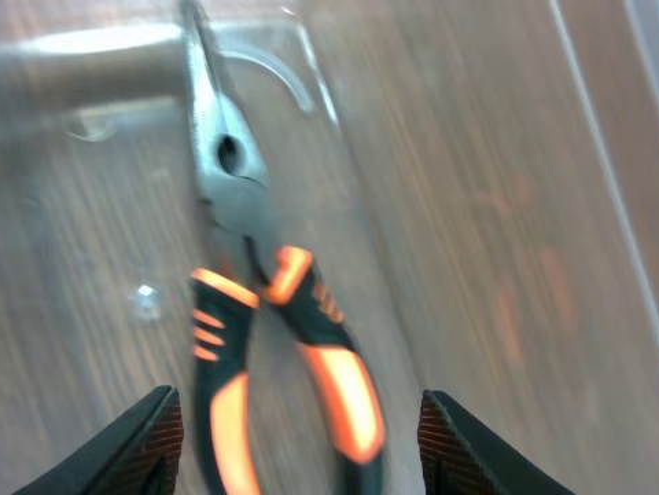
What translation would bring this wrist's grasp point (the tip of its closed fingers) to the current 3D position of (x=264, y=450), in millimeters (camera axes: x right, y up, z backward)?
(-14, -29, -44)

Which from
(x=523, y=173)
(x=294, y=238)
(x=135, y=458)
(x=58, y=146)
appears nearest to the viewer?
(x=135, y=458)

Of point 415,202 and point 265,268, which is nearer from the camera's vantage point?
point 265,268

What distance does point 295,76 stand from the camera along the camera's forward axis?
157 millimetres

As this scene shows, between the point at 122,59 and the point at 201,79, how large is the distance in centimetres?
2.4

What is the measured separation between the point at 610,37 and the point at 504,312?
0.153 meters

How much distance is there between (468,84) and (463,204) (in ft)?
0.167

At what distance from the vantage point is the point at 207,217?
139 millimetres

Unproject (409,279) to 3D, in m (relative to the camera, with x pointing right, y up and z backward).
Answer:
(0.029, -0.012, -0.167)

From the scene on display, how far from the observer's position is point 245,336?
5.29 inches

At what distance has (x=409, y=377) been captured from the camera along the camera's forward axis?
6.40 inches

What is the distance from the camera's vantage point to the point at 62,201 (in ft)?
0.403

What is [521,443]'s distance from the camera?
0.589ft

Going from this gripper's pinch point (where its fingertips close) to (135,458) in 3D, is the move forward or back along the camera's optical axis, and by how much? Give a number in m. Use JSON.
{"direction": "back", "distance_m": 0.027}

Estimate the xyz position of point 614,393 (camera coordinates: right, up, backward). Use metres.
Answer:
(0.124, -0.064, -0.203)

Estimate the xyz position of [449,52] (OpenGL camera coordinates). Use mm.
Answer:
(49, 80, -186)

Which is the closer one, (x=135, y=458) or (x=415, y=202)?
(x=135, y=458)

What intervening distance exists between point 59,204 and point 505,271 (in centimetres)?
16.3

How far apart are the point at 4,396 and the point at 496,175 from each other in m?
0.187

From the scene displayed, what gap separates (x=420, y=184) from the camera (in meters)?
0.173

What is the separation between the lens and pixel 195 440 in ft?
0.427

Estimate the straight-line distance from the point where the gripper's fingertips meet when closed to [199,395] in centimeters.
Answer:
4.7

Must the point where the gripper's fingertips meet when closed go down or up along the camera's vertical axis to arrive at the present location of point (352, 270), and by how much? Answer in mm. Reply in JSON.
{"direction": "up", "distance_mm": 27}

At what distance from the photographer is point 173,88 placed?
0.139 meters

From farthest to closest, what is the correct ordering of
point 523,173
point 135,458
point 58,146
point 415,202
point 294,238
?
point 523,173, point 415,202, point 294,238, point 58,146, point 135,458

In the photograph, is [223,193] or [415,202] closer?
[223,193]
